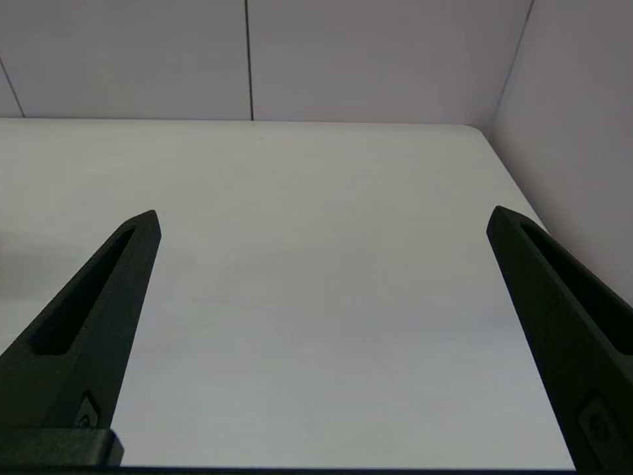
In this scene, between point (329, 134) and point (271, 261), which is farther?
point (329, 134)

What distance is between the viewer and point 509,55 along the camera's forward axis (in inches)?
24.32

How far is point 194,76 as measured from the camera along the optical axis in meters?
0.610

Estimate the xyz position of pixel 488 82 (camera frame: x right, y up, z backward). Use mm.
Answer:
(250, 227, -642)

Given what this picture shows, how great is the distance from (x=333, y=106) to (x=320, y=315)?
38.2cm

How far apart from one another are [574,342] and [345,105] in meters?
0.608

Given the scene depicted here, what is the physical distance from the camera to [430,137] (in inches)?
26.63

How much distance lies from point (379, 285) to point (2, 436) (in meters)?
0.377

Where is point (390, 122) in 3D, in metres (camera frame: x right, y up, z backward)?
(0.113, 0.180, -0.677)

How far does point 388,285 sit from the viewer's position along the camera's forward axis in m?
0.417

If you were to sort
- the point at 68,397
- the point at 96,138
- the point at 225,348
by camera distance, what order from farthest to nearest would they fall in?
1. the point at 96,138
2. the point at 225,348
3. the point at 68,397

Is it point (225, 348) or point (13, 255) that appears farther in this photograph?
point (13, 255)

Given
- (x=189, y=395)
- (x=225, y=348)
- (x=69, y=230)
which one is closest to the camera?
(x=189, y=395)

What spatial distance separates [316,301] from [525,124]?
39.7 centimetres

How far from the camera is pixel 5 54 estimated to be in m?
0.573

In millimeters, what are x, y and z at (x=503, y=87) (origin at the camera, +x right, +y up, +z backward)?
(273, 221, -648)

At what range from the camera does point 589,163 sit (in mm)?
467

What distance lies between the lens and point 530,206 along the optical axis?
53.9cm

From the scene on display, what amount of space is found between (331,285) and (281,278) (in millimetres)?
50

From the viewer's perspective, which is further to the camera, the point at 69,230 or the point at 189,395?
the point at 69,230

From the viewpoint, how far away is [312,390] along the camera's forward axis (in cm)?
32.5

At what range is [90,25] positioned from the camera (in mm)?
555

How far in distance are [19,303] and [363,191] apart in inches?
15.55
